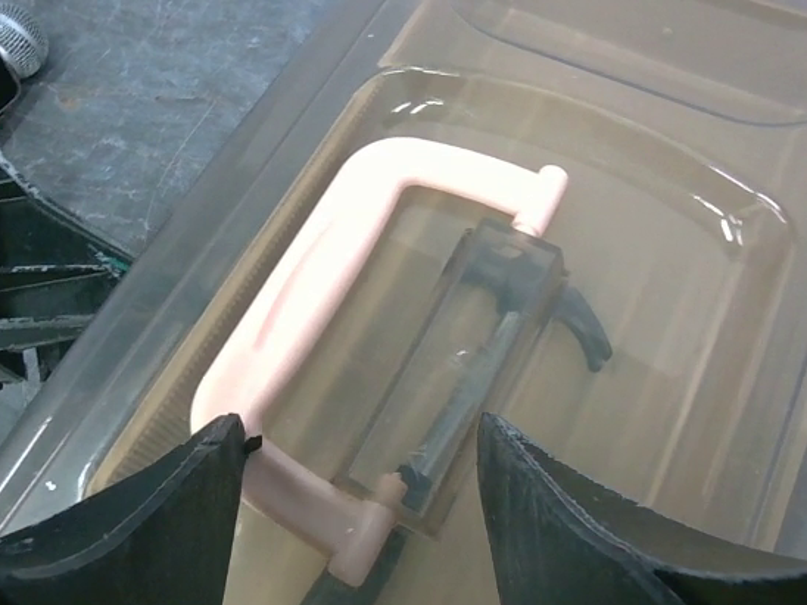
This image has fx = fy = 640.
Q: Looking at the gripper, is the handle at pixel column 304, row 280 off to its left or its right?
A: Confirmed: left.
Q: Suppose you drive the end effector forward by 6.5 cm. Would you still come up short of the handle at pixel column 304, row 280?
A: no
